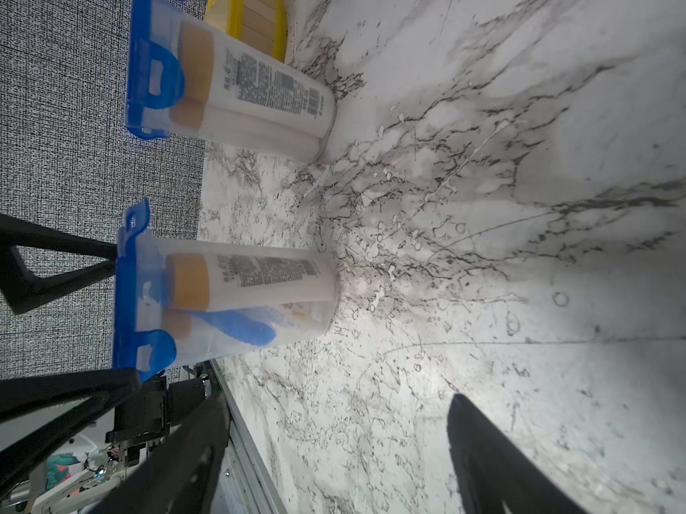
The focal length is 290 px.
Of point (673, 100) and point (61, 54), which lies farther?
point (61, 54)

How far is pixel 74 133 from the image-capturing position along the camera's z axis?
57.5 cm

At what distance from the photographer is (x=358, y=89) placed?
229 millimetres

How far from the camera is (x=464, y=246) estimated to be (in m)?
0.156

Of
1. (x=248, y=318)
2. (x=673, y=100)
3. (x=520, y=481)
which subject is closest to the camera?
(x=520, y=481)

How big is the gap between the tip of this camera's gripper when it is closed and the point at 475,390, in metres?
0.087

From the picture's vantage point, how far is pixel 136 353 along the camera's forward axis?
0.460 feet

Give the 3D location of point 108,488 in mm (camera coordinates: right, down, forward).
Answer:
(-882, 810, 1088)

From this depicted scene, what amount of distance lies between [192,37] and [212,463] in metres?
0.210

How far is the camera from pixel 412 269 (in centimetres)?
18.2

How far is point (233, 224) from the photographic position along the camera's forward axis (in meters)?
0.469

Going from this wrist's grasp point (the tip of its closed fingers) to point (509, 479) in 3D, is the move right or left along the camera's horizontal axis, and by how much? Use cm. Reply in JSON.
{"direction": "right", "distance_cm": 3.8}

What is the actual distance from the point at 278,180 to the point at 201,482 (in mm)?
301

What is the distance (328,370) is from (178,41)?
0.791 feet

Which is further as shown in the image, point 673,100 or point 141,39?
point 141,39

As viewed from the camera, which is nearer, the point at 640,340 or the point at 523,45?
the point at 640,340

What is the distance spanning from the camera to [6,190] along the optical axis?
0.537 metres

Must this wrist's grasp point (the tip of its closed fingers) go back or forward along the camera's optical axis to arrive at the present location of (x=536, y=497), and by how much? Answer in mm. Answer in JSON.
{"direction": "back", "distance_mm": 37}

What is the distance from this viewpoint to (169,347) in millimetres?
155

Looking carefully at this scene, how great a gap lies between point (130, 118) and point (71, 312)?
2.248 ft

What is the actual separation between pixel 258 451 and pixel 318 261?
0.262m

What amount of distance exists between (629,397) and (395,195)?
0.141 metres

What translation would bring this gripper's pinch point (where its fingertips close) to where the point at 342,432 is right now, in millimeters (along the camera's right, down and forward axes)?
(0, 80, 133)

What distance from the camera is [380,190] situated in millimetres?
206

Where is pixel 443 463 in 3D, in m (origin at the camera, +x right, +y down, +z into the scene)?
(0.055, 0.105, 0.161)

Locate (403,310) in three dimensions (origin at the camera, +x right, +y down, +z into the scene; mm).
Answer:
(39, 32, 186)

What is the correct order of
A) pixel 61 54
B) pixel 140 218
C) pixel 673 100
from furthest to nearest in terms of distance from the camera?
pixel 61 54
pixel 140 218
pixel 673 100
